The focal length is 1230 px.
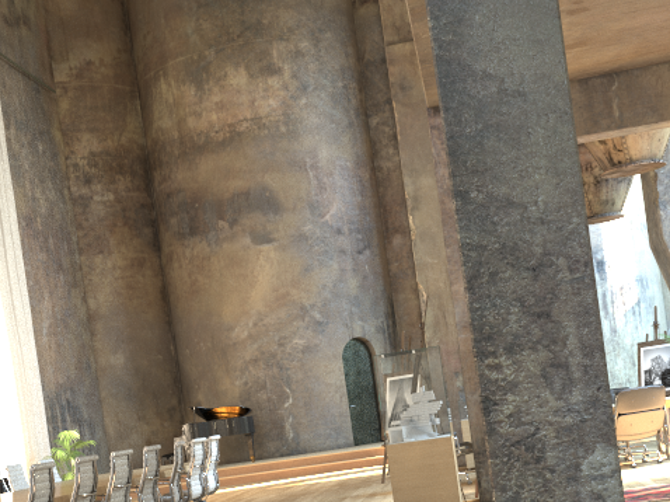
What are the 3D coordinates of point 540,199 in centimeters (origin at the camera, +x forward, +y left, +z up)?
(446, -71, 17)

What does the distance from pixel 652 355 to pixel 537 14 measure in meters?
17.4

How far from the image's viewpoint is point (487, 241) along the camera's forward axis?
14.7 feet

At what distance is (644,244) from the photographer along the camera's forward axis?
26.4m

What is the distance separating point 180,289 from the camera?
27.2 m

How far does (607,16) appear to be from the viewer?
33.9 feet

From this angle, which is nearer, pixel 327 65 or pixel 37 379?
pixel 37 379

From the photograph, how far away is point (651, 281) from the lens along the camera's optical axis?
86.4 ft

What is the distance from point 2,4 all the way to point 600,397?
73.6 feet

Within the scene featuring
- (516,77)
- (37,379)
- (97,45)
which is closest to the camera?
(516,77)

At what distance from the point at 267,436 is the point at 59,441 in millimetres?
4566

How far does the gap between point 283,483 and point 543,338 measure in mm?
17302

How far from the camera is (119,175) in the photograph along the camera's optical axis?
27685 millimetres

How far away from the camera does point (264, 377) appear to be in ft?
84.7

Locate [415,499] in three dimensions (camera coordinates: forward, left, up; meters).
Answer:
(11.05, -0.74, -2.24)

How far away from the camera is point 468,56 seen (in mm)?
4550

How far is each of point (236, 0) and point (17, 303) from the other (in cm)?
847

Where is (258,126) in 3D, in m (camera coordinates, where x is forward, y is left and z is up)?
(26.44, 1.61, 2.53)

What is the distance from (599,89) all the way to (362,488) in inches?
270

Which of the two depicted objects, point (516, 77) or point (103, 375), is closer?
point (516, 77)

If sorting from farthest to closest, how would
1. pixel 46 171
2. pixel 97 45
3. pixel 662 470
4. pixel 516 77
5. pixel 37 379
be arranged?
pixel 97 45 → pixel 46 171 → pixel 37 379 → pixel 662 470 → pixel 516 77

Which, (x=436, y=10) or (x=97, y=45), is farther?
(x=97, y=45)

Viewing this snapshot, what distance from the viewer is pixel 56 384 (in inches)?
937
